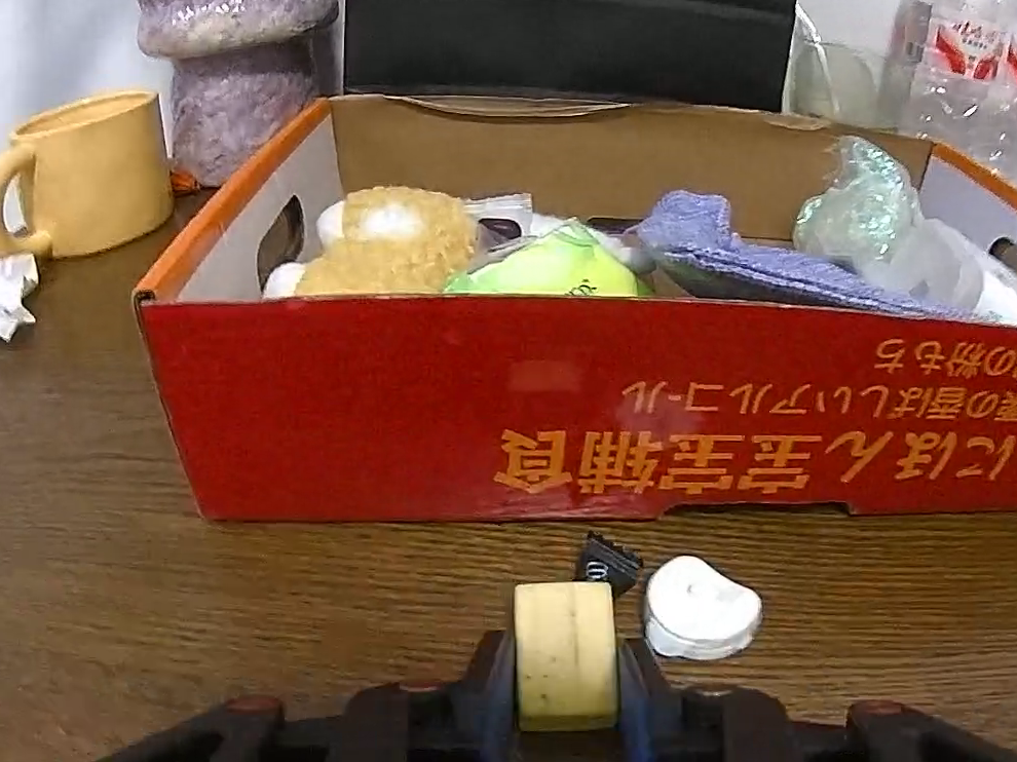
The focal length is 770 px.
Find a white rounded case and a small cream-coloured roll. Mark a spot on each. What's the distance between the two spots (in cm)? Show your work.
White rounded case: pixel (699, 608), depth ≈ 18.0 cm
Small cream-coloured roll: pixel (563, 654), depth ≈ 13.9 cm
Difference across the image ≈ 3.2 cm
Depth difference = 18.0 − 13.9 = 4.1 cm
Distance = √(difference across the image² + depth difference²) = √(3.2² + 4.1²) = 5.2 cm
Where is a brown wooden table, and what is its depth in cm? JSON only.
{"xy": [8, 601], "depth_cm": 17.4}
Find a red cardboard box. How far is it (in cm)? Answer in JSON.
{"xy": [676, 426], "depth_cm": 19.2}
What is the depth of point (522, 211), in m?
0.255
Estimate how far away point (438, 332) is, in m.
0.168
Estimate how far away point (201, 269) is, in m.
0.192
